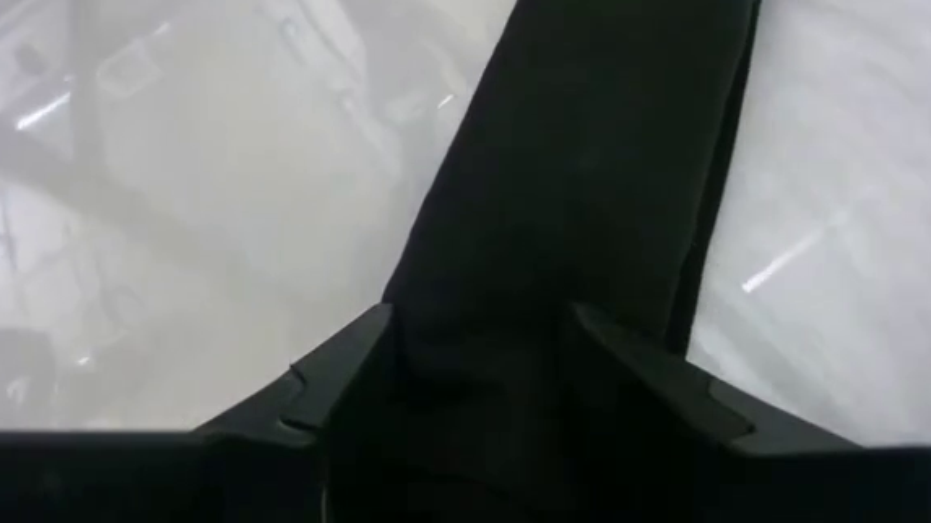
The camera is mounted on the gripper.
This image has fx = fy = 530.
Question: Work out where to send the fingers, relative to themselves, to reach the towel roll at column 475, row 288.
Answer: Left 0.1 centimeters, then up 0.1 centimeters, then forward 1.4 centimeters.

